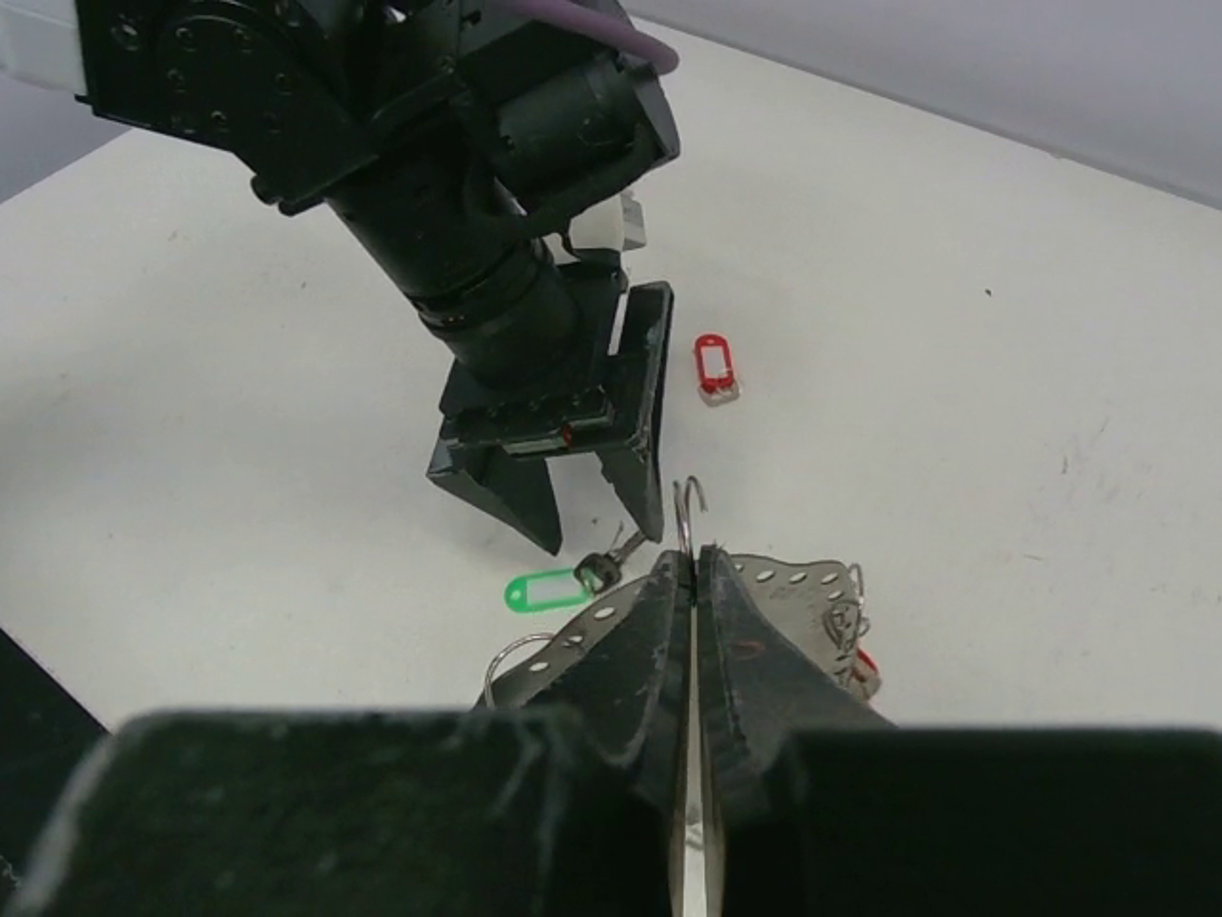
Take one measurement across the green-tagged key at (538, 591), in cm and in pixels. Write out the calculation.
True size ≈ 4.2 cm
Endpoints: (505, 599), (581, 583)
Size in the image = sqrt((581 - 505)^2 + (599 - 583)^2) = 78 px
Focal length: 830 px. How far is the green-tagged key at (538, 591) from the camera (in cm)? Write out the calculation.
Depth = focal length * true size / size in the image = 830 * 4.2 / 78 = 44.7 cm
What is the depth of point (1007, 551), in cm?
42.9
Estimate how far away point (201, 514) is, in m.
0.48
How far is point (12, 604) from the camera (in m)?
0.45
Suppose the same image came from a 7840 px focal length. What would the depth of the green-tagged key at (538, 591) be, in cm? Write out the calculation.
Depth = focal length * true size / size in the image = 7840 * 4.2 / 78 = 422.2 cm
